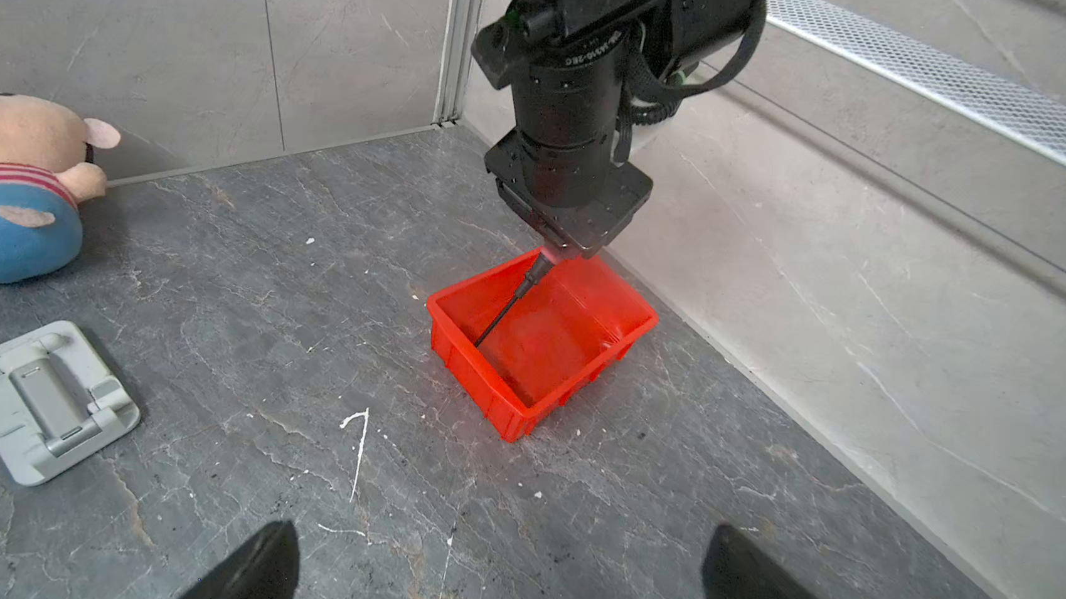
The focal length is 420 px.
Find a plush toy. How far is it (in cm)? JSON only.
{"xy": [11, 173], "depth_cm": 33.1}
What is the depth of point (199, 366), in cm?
34.1
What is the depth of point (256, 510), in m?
0.288
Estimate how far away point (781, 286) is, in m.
0.457
